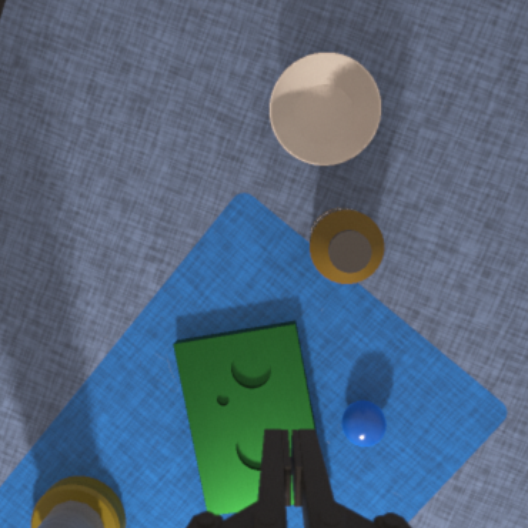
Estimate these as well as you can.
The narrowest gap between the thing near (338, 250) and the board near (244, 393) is 5.8 cm.
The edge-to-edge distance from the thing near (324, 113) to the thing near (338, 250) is 3.7 cm.
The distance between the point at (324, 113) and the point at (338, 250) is 15.7 cm.
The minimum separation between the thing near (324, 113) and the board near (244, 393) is 14.4 cm.
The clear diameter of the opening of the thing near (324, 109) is 9.0 cm.
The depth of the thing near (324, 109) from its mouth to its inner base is 3.3 cm.
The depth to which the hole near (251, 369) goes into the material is 0.6 cm.
